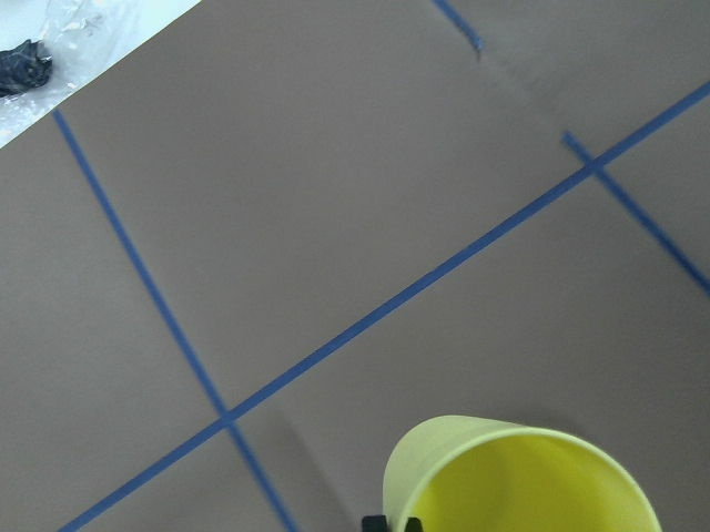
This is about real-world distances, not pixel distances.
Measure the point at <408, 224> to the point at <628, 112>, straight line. 8.4 inches
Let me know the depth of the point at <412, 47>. 19.8 inches
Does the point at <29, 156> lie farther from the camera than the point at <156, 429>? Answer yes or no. yes
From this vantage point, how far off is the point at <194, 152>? 20.7 inches
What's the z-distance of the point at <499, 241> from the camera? 17.7 inches
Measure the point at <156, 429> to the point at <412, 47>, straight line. 17.2 inches
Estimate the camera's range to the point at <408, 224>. 18.4 inches
